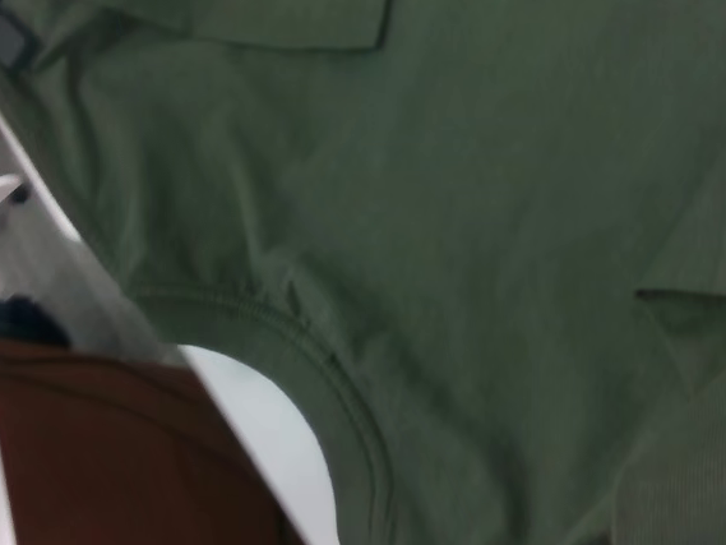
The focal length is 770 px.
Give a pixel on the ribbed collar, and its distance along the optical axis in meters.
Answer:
(324, 377), 0.300 meters

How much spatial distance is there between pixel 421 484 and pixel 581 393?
0.215ft

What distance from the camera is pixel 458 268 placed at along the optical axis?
28.2cm

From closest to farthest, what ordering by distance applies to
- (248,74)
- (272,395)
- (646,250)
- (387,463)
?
(646,250)
(387,463)
(272,395)
(248,74)

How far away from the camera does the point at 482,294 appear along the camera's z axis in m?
0.275

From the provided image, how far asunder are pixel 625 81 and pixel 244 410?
0.672 ft

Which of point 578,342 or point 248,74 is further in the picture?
point 248,74

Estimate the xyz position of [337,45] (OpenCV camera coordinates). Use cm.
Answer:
(-1.1, -10.0, 34.1)

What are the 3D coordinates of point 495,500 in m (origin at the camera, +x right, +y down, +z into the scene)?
(0.043, 0.074, 0.251)

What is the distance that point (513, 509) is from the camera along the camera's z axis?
248 millimetres

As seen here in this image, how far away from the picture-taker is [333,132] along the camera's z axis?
33.4 centimetres

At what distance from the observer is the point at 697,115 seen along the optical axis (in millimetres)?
241

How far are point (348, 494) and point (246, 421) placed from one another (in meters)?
0.071

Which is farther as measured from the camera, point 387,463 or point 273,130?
point 273,130

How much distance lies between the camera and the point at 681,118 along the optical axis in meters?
0.244

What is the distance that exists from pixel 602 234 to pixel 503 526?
0.099 m

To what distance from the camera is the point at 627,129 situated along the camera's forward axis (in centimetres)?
25.4

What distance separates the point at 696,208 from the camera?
0.770 ft
